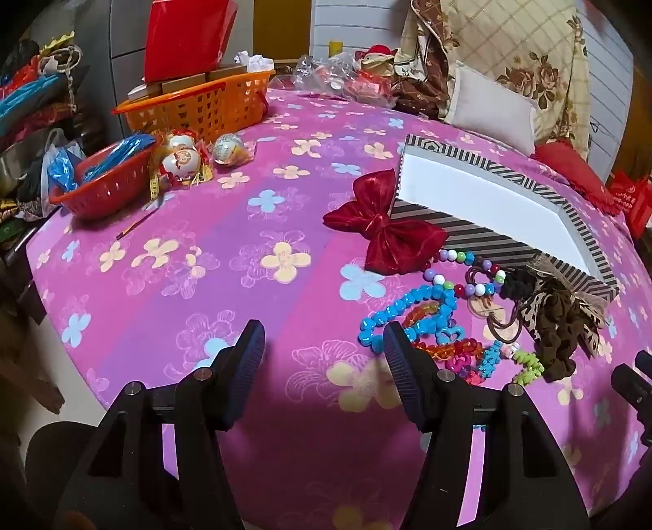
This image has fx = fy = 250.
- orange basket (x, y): (x=204, y=102)
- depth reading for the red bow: 201 millimeters
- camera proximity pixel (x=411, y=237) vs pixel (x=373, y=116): pixel (x=411, y=237)
